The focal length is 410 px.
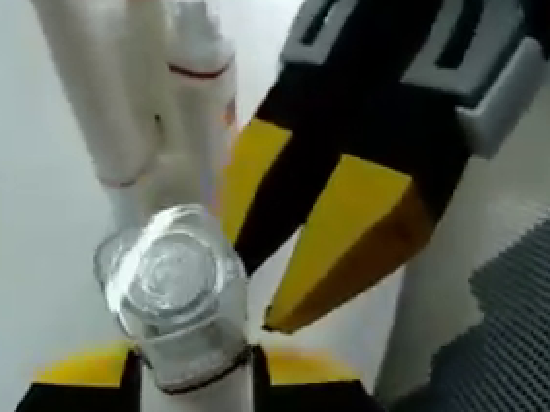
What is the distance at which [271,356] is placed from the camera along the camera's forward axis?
0.107m

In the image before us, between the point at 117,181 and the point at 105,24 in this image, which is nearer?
the point at 105,24

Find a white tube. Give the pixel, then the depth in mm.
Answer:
[74, 2], 124 mm

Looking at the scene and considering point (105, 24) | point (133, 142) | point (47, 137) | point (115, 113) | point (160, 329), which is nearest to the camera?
point (160, 329)

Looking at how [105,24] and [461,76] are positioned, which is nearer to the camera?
[461,76]

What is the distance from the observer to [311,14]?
0.419ft

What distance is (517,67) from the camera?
8.2 cm

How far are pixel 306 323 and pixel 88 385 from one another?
0.173 ft

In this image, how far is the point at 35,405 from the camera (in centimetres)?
6.8

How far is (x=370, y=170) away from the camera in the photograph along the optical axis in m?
0.092

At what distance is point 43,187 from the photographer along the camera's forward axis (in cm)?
24.1

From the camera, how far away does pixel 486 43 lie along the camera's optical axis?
0.279 ft

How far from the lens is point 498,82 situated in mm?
83

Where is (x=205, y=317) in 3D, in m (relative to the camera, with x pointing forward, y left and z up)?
(0.078, 0.013, -0.022)

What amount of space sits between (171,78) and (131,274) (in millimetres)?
136

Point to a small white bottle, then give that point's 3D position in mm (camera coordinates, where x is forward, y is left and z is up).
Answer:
(201, 70), at (183, 33, 63)

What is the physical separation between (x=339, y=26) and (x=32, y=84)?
31.2 centimetres

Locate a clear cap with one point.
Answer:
(177, 290)

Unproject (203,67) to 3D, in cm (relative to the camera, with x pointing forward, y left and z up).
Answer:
(18.2, 3.2, 6.4)
